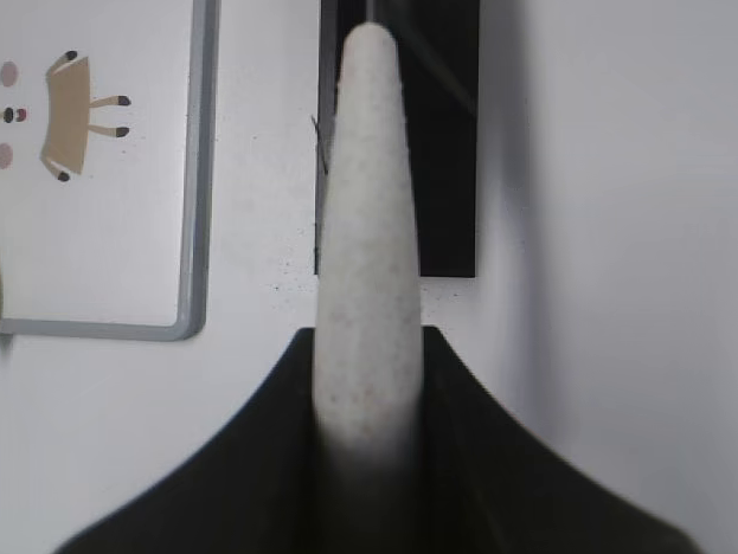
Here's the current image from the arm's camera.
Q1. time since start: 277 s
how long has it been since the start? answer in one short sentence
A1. it's been 277 seconds since the start.

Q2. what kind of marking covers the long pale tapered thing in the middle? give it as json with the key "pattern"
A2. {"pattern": "speckled"}

Q3. is the camera less than 7 cm away from the speckled grey handle located at [371, 204]
A3. No.

Q4. So how far away from us is the point at [631, 194] in this picture?
A4. Along the camera's viewing axis, the point at [631, 194] is 27.0 cm out.

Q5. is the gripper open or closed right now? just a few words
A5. closed on something

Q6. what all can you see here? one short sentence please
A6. there's a long pale tapered object at the dark gripper, a black rectangular thing, and a grey-edged white panel with a cartoon animal, all over a white surface.

